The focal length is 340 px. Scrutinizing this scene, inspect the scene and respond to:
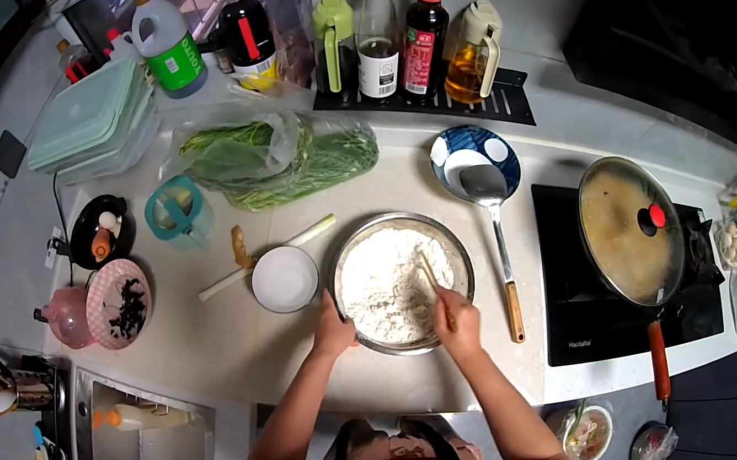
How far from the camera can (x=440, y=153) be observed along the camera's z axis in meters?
0.717

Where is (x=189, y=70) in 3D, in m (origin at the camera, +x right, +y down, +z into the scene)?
(-0.401, -0.363, 0.626)

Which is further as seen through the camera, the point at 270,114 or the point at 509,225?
the point at 509,225

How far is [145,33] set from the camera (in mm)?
518

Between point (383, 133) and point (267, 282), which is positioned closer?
point (267, 282)

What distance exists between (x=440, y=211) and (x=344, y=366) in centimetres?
38.9

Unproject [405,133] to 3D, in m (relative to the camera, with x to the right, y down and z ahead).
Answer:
(0.085, -0.220, 0.752)

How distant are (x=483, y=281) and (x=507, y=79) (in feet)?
1.375

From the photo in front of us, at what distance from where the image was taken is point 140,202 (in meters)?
0.748

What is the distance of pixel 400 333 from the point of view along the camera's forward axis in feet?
1.970

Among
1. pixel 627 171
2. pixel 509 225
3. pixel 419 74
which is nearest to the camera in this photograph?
pixel 419 74

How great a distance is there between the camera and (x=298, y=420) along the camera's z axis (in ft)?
1.295

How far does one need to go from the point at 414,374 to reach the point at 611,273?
17.33 inches

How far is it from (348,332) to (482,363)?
215 millimetres

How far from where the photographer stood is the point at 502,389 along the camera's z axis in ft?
1.357

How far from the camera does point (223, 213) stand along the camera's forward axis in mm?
743

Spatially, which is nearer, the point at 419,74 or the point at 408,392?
the point at 419,74

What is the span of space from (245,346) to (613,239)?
0.776 m

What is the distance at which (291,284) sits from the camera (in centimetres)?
60.9

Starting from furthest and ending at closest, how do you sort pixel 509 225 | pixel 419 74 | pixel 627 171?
pixel 509 225 → pixel 627 171 → pixel 419 74

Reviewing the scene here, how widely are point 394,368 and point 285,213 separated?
0.403 m

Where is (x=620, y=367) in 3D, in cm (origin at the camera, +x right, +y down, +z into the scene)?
(60.1, 31.9, 59.0)

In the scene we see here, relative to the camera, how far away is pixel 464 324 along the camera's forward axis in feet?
1.558
